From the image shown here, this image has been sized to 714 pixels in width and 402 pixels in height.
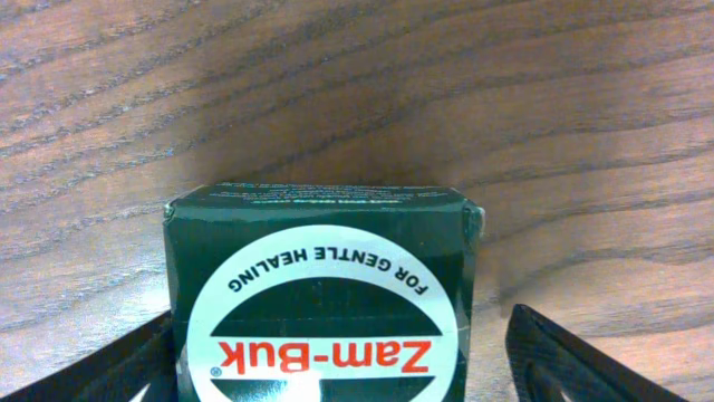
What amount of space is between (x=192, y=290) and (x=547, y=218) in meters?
0.09

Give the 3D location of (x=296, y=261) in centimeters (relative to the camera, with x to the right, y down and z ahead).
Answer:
(-1.1, 1.2, 6.8)

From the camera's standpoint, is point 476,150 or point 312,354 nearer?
point 312,354

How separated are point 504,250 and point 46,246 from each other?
0.12 m

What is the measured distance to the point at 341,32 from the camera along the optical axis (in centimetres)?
8.7

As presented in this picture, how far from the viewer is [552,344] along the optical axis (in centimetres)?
7.5

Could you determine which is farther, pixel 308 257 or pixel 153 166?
pixel 153 166

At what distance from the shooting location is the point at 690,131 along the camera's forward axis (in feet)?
0.31

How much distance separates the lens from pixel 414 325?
0.07 m

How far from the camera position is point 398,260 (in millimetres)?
69

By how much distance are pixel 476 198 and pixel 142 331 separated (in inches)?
3.31

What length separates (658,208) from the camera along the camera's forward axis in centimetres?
9.8

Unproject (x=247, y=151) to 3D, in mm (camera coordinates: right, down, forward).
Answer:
(-27, -12, 92)

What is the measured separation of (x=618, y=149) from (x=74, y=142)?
140 millimetres

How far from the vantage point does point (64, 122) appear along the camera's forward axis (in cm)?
8.9

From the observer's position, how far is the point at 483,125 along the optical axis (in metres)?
0.09

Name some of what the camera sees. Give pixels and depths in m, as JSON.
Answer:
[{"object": "Zam-Buk box", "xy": [322, 246], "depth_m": 0.068}]
